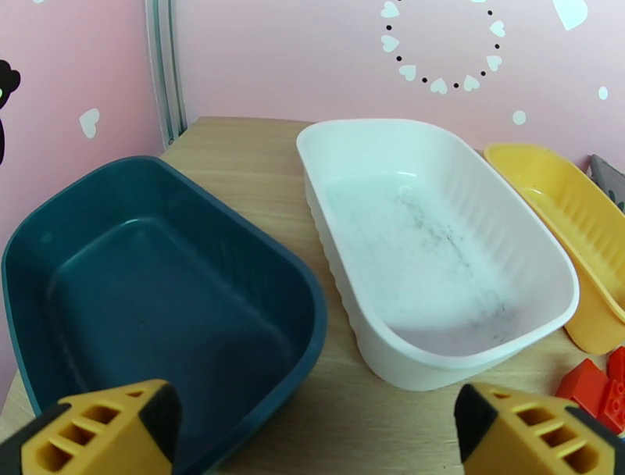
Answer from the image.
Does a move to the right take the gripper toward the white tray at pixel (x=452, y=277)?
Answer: yes
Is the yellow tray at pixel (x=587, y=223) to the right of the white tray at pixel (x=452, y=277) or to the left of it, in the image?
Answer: right
